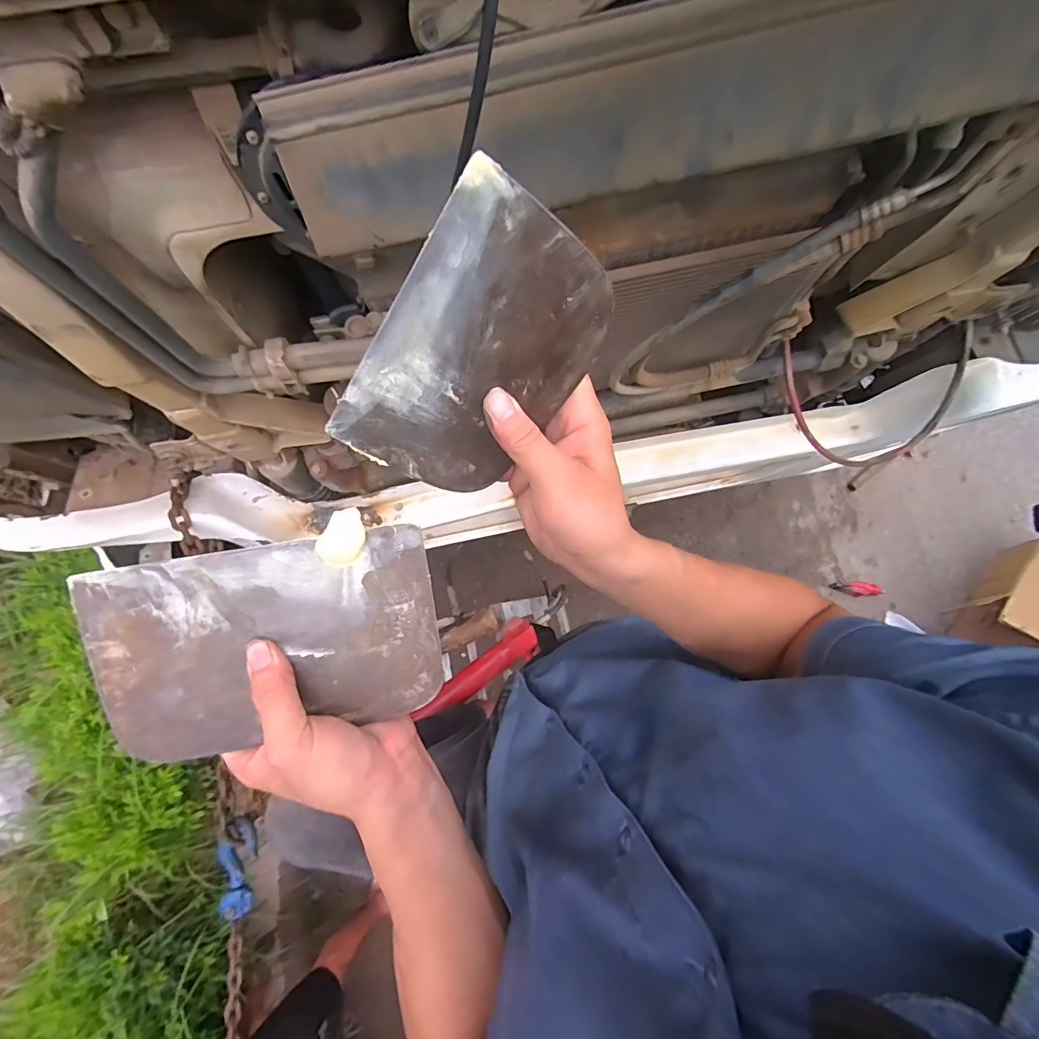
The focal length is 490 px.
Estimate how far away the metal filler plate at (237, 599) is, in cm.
28.3
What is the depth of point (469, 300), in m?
0.264
